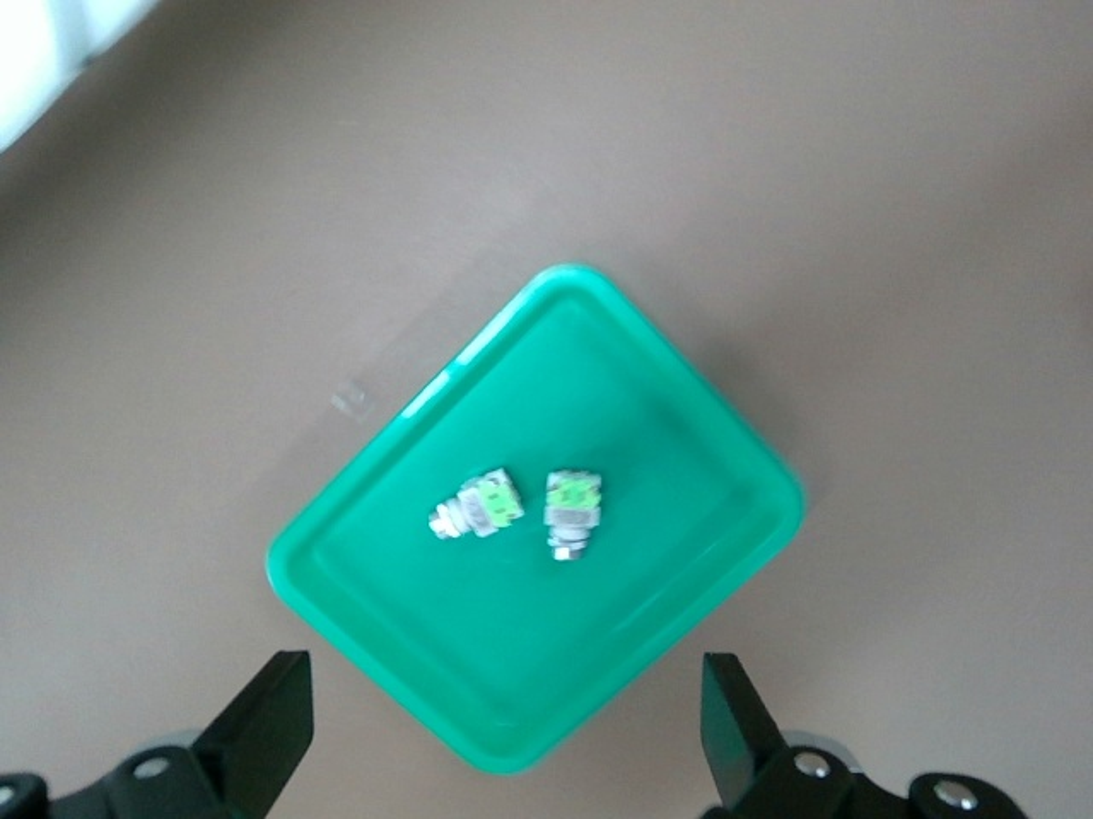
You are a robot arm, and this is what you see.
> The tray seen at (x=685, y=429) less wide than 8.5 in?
No
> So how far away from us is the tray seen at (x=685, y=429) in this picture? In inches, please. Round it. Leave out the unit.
19
